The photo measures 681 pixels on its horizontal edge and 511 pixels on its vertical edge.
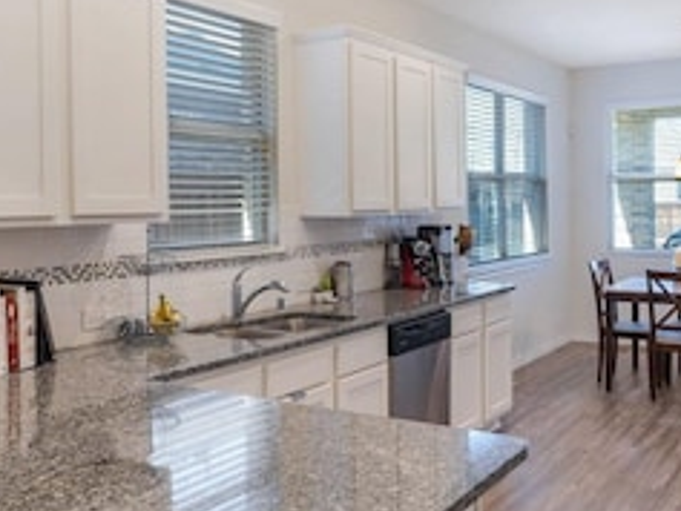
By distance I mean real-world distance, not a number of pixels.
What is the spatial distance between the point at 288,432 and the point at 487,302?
120 inches

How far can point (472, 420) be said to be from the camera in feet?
15.2

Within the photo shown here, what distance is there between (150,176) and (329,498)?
1821 millimetres

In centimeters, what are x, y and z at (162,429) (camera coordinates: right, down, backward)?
(-42, 40, -195)

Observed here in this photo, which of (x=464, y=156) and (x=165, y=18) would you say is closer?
(x=165, y=18)

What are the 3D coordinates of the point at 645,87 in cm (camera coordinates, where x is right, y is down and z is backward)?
(287, -159, -758)

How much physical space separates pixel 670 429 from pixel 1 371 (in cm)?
389

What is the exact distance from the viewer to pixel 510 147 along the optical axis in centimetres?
681

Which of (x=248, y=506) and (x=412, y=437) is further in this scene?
(x=412, y=437)

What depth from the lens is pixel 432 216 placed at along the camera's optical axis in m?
5.43

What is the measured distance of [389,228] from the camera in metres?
4.93

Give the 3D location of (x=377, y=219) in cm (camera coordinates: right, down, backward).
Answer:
(22, -22, -483)

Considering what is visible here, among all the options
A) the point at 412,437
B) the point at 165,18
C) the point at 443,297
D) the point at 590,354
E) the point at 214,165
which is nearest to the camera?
the point at 412,437

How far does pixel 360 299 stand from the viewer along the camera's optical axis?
173 inches

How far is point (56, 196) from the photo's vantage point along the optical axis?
265 cm

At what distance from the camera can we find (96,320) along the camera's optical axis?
309cm

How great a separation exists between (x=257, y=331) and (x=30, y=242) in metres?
1.02

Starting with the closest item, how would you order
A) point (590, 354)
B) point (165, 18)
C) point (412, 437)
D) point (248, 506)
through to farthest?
point (248, 506) → point (412, 437) → point (165, 18) → point (590, 354)

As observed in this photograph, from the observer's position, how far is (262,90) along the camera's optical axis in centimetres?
398

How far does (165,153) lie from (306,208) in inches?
48.6

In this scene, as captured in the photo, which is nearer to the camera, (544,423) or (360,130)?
(360,130)

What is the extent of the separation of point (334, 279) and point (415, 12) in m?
2.03

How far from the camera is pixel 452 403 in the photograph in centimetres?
435
